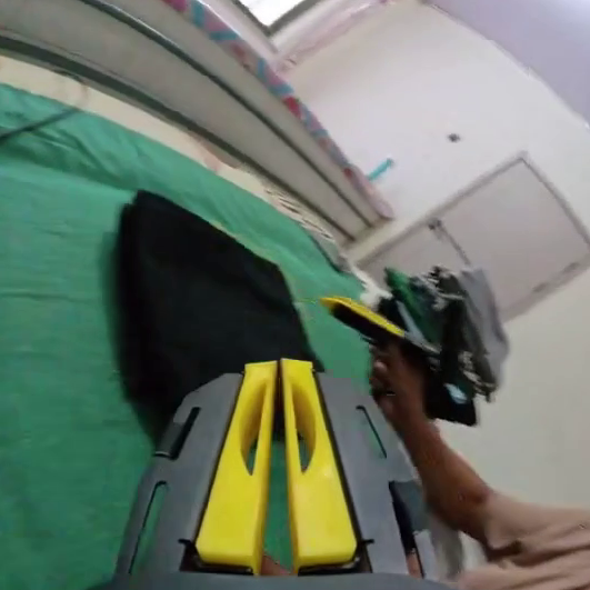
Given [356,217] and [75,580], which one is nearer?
[75,580]

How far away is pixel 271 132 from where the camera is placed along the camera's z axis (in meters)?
1.554

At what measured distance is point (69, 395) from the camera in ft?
0.639

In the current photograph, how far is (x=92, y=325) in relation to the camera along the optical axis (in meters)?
0.253

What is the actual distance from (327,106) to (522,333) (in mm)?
2916

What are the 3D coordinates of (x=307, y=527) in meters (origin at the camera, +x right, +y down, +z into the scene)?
(0.003, 0.051, 0.057)

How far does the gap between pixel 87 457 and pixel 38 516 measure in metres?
0.058

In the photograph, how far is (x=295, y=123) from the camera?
1.565 metres

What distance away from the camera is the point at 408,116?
2.821m

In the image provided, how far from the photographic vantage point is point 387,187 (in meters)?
2.878

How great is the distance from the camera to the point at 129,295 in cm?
29.9

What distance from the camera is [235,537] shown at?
0.176ft

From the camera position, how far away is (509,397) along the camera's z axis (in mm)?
2138

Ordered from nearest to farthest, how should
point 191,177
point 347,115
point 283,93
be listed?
point 191,177
point 283,93
point 347,115

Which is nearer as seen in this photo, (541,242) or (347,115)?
(541,242)

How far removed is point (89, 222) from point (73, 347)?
0.186 meters

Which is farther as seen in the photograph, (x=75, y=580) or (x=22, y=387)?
(x=22, y=387)

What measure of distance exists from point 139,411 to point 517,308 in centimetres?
284.7

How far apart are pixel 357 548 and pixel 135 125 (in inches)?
32.04

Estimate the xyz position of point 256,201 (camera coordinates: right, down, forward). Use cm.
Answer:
(-10.5, -26.2, 86.7)

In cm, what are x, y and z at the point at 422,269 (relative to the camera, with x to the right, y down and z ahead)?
(111.4, -25.8, 266.9)

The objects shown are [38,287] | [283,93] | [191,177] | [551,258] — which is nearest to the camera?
[38,287]

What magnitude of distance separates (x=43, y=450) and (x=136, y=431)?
0.079 m
